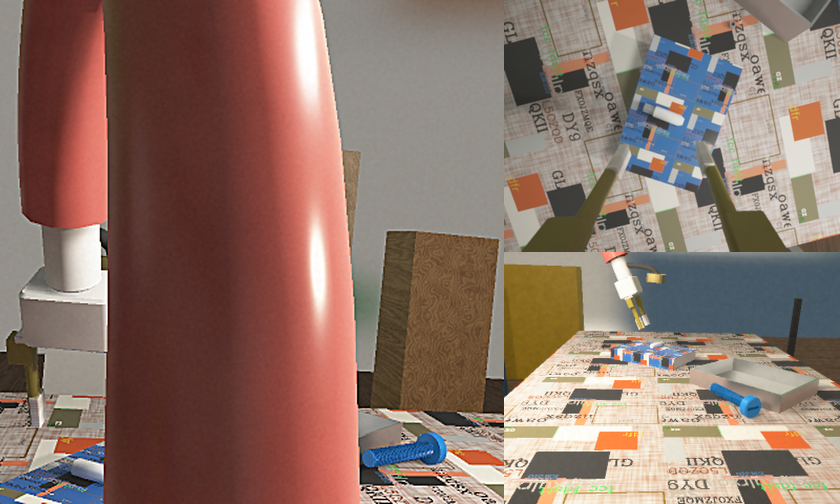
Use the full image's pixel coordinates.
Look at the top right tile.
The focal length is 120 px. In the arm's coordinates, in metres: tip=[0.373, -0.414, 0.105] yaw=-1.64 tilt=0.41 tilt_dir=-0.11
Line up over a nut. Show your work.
Nut: at (732, 23)
Spot straight below the gripper: (665, 138)
Gap right in the image ≈ 0.113 m
Gap up in the image ≈ 0.177 m
Image right, in the arm's axes = (cos(yaw), sin(yaw)) = (cos(-1.64), sin(-1.64)) = (-0.069, -0.998)
Image up, in the arm's axes = (-sin(yaw), cos(yaw)) = (0.998, -0.069)
Move = gap right · image right + gap up · image up = 0.113 · (-0.069, -0.998) + 0.177 · (0.998, -0.069) = (0.169, -0.125) m
Goal = tip + move = (0.373, -0.414) + (0.169, -0.125) = (0.542, -0.539) m
Distance to move = √(0.169² + (-0.125)²) = 0.210 m
Lined up to begin with (within 0.02 m)? 0.210 ≥ 0.02, so no
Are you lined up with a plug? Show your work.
Plug: at (663, 114)
Spot straight below the gripper: (665, 138)
Gap right in the image ≈ 0.000 m
Gap up in the image ≈ 0.034 m
Image right, in the arm's axes = (cos(yaw), sin(yaw)) = (cos(-1.64), sin(-1.64)) = (-0.069, -0.998)
Image up, in the arm's axes = (-sin(yaw), cos(yaw)) = (0.998, -0.069)
Move = gap right · image right + gap up · image up = 0.000 · (-0.069, -0.998) + 0.034 · (0.998, -0.069) = (0.034, -0.002) m
Goal = tip + move = (0.373, -0.414) + (0.034, -0.002) = (0.407, -0.416) m
Distance to move = √(0.034² + (-0.002)²) = 0.034 m
Lined up (within 0.02 m)? 0.034 ≥ 0.02, so no
